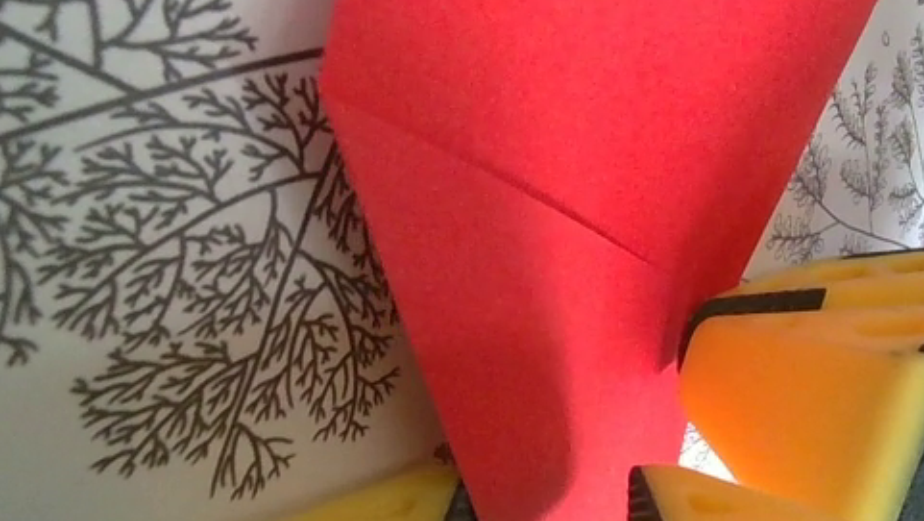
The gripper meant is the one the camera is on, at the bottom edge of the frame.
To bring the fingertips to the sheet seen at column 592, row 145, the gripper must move 0.5 cm right, 3.8 cm up and 2.4 cm forward.
